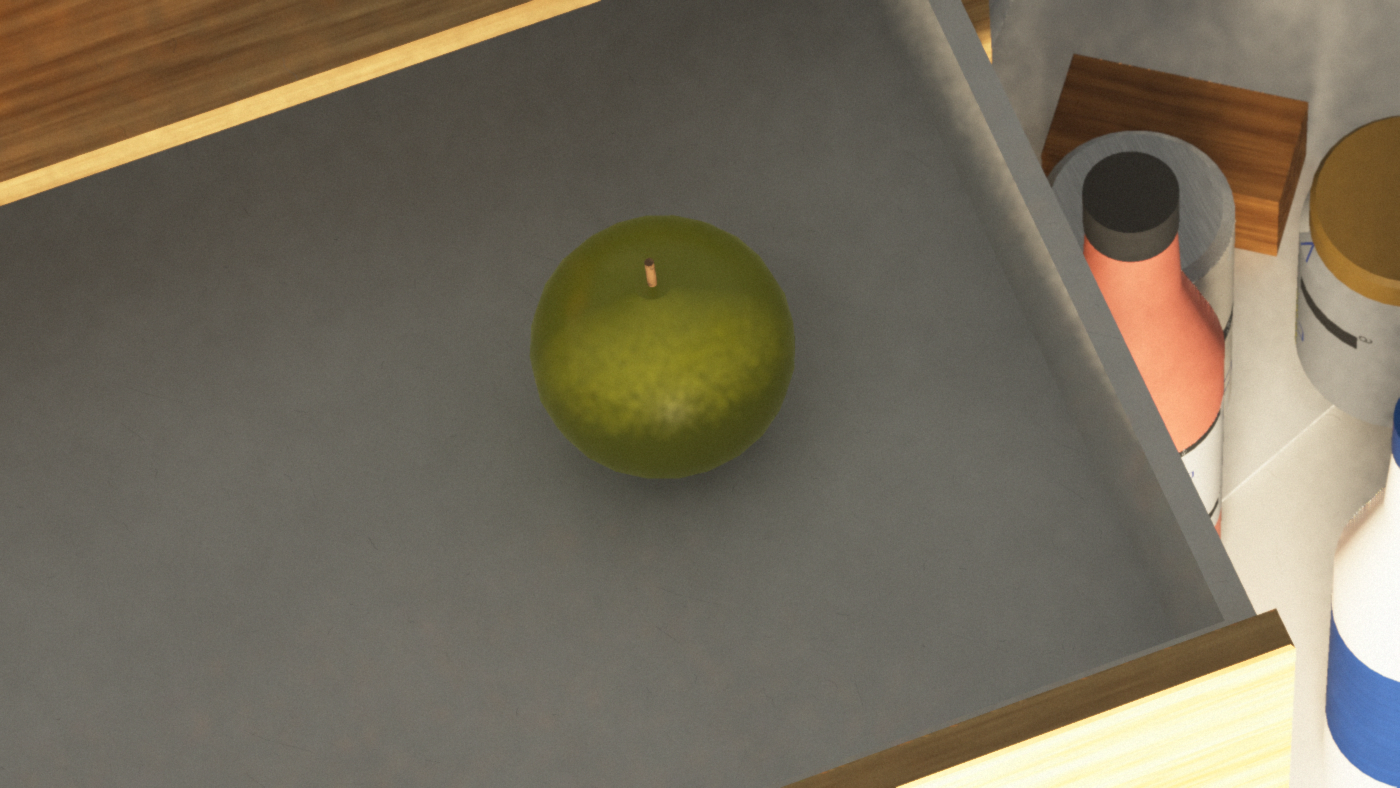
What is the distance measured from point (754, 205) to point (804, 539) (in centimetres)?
10.6

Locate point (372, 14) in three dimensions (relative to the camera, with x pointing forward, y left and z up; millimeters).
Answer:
(1348, 86, 100)

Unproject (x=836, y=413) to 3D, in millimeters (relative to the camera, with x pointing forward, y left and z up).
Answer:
(1379, -37, -5)

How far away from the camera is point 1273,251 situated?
72.33 inches

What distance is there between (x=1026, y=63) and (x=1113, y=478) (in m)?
0.56

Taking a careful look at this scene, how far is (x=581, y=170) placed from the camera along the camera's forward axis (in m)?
1.43

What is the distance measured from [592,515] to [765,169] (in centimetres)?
11.7

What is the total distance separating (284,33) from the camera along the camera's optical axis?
134.7cm

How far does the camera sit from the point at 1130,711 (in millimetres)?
1244

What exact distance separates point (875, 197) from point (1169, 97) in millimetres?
442

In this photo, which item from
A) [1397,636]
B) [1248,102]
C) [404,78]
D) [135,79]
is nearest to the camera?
[135,79]

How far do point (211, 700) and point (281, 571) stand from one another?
4.1 cm

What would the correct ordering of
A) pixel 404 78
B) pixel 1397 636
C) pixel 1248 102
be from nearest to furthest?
1. pixel 404 78
2. pixel 1397 636
3. pixel 1248 102

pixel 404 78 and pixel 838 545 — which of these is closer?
pixel 838 545

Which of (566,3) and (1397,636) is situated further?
(1397,636)

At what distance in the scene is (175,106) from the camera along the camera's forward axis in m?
1.34

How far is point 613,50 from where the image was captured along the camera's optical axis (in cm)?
144.4

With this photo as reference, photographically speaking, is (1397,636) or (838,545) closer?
(838,545)

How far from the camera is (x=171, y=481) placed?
1.38 metres

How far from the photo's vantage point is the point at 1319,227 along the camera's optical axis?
173.5 centimetres

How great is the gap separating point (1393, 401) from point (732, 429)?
50.0 centimetres

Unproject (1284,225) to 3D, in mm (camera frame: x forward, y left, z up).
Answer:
(1842, -209, 60)

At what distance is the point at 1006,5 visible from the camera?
1.90 m
